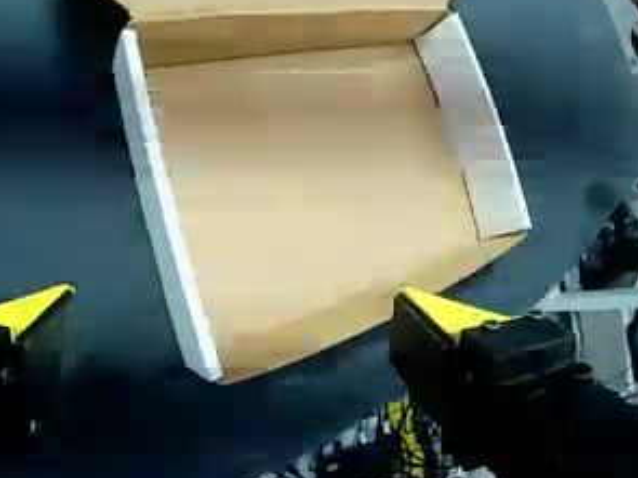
(1) Relative to the camera, is pixel <487, 204> nearer than the box at pixel <299, 191>? Return JSON.
Solution: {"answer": false}
(2) Which is nearer to us in this shot, pixel <284, 342> or pixel <362, 57>? Return JSON.
Solution: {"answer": "pixel <284, 342>"}
(3) Taking 0.4 metres as the threshold, is pixel <347, 182> beyond it from the camera? Return JSON.
Solution: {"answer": false}
(4) How far does pixel <154, 239> lie from the point of view of this shot (m)? Return JSON.
Solution: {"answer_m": 0.179}
(5) what depth is pixel <65, 178> at
I need it in m. Return JSON.
Solution: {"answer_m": 0.169}
(6) Need depth of pixel <197, 31> from the camera. I need it in m. Return JSON.
Solution: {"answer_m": 0.173}
(7) Give me the direct distance from the box at pixel <299, 191> to pixel <65, 178>. I need it in m. Return JSON.
Solution: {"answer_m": 0.108}
